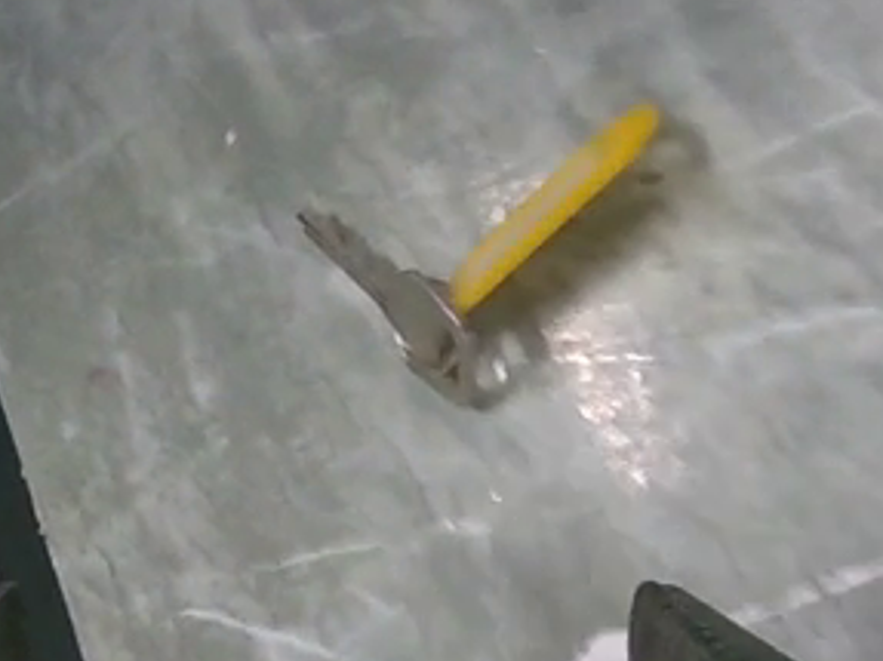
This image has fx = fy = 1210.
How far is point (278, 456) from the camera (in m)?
0.241
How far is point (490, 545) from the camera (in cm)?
21.9
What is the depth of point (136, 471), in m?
0.259
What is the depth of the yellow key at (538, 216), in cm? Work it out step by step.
Physical span: about 4.5 cm
Edge pixels: (449, 299), (655, 110)
Apparent span = sqrt((655 - 449)^2 + (299 - 110)^2) = 280 px
Distance from the camera = focal length * physical span / apparent span = 1210 * 4.5 / 280 = 19.4 cm
